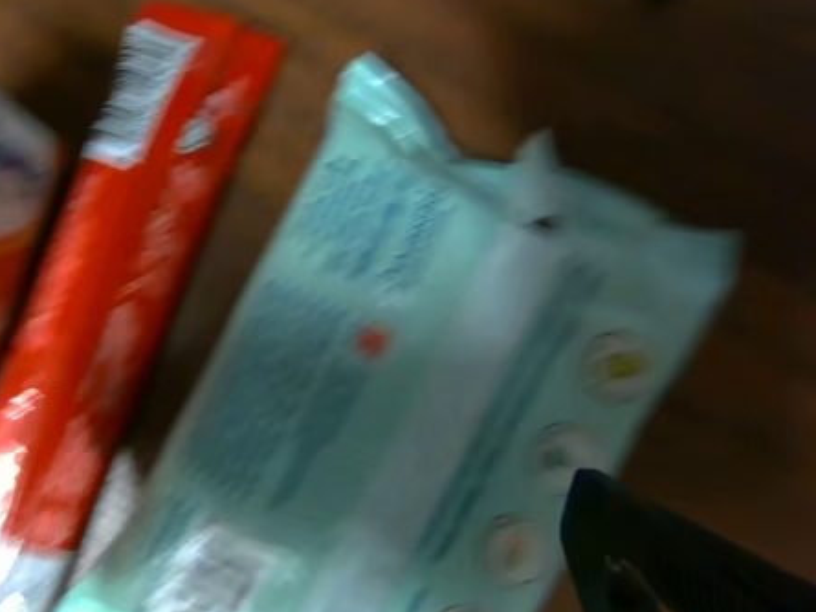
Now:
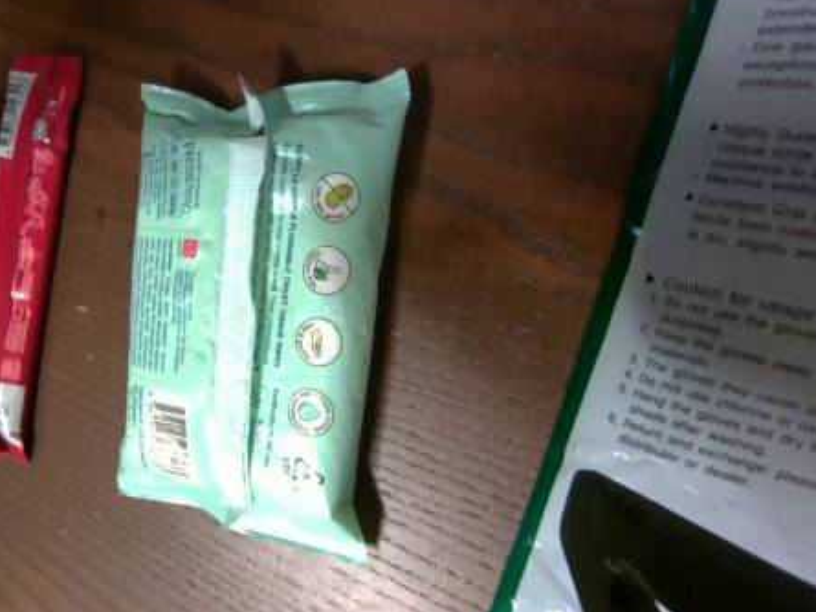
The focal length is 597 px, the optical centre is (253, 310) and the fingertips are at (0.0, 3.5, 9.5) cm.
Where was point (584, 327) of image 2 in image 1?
out of view
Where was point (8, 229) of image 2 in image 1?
[98, 284]
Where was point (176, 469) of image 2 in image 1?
out of view
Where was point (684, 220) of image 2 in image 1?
out of view
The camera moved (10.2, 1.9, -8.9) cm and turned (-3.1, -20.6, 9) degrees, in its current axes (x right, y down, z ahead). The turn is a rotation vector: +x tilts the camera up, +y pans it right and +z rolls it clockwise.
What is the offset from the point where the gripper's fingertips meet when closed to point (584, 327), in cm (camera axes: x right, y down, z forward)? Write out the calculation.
Match in image 1: out of view, so can't triangulate
Depth by eye: about 14.4 cm
Right of the camera = (x - centre x) * depth / focal length = (584 - 253) * 14.4 / 597 = 8.0 cm
Down from the camera = (y - centre y) * depth / focal length = (327 - 310) * 14.4 / 597 = 0.4 cm
From the fingertips = (right, down, depth) - fingertips = (8.0, 0.4, 14.4) - (0.0, 3.5, 9.5) = (8.0, -3.1, 4.9) cm
Between the fingers? no
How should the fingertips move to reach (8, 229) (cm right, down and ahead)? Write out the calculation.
Match in image 1: (98, 284)
Lens distortion: small
With the camera's turn undone = (98, 284) rotated by (3.1, 20.6, -9) degrees = (311, 260)
Parallax in x = 311 - 8 = 303 px
Pixels from centre = 311 - 253 = 58 px
Depth = (focal length * move right - pixels from centre * move ahead) / parallax = (597 * 10.2 - 58 * (-8.9)) / 303 = (6089.4 - (-516.2)) / 303 = 6605.6 / 303 = 21.8 cm
Right of the camera = (x - centre x) * depth / focal length = (8 - 253) * 21.8 / 597 = -8.9 cm
Down from the camera = (y - centre y) * depth / focal length = (229 - 310) * 21.8 / 597 = -3.0 cm
From the fingertips = (right, down, depth) - fingertips = (-8.9, -3.0, 21.8) - (0.0, 3.5, 9.5) = (-8.9, -6.5, 12.3) cm
Between the fingers? no
